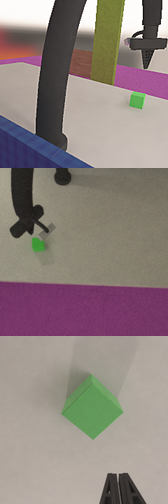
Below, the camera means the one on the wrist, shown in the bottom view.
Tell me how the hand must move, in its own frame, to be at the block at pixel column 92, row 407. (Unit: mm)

Left: 17 mm, then up: 6 mm, then forward: 98 mm

